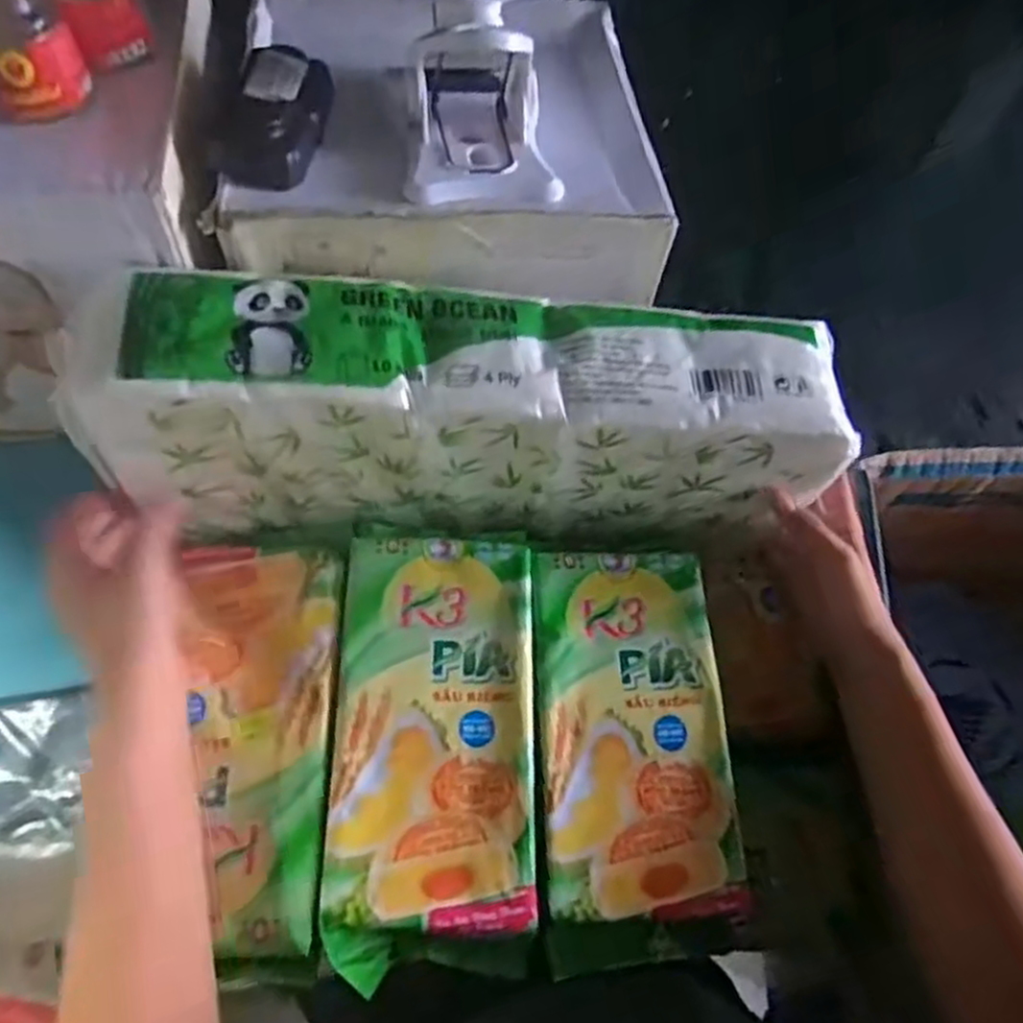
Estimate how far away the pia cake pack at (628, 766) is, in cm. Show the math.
Edge pixels: (633, 552), (649, 963)
Real size ≈ 24.0 cm
Size in the image = √((649 − 633)² + (963 − 552)²) = 411 px
Focal length ≈ 770 px
Distance from the camera = focal length × real size / size in the image = 770 × 24.0 / 411 = 45.0 cm
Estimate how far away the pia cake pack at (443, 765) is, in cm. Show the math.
Edge pixels: (368, 537), (368, 998)
Real size ≈ 25.8 cm
Size in the image = 998 − 537 = 461 px
Distance from the camera = focal length × real size / size in the image = 770 × 25.8 / 461 = 43.1 cm
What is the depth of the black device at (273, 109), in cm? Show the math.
Edge pixels: (302, 51), (241, 186)
Real size ≈ 8.0 cm
Size in the image = √((302 − 241)² + (186 − 51)²) = 148 px
Distance from the camera = focal length × real size / size in the image = 770 × 8.0 / 148 = 41.6 cm
